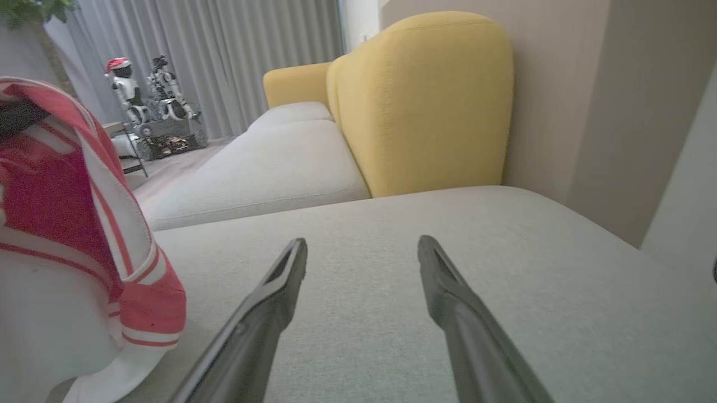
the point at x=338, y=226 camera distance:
42.0 cm.
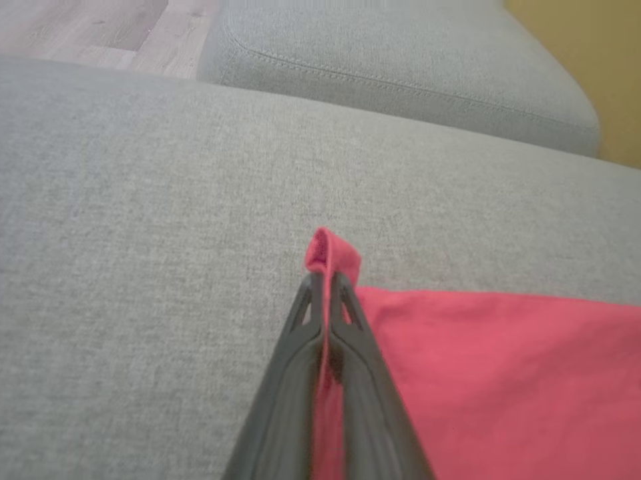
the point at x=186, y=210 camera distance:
14.0 cm.
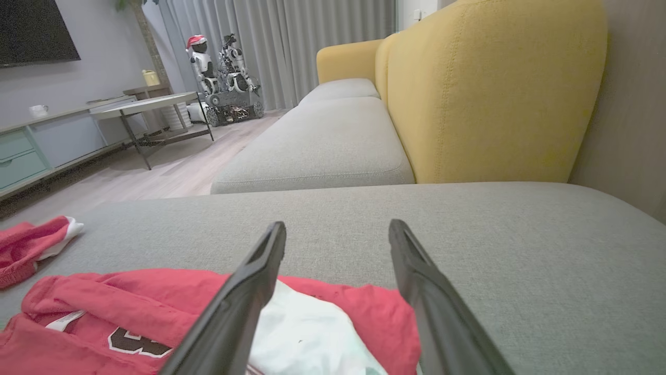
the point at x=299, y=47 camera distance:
336.3 cm.
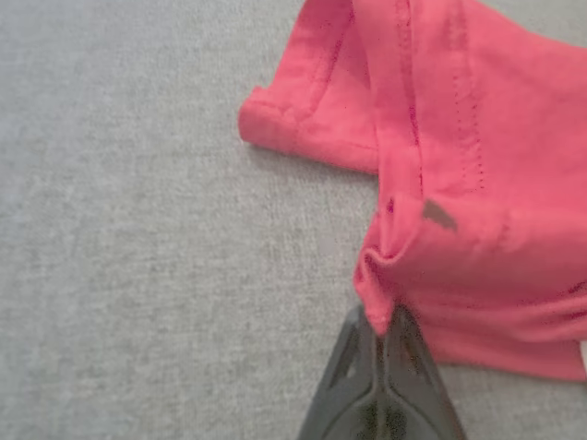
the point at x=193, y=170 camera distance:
13.9 cm.
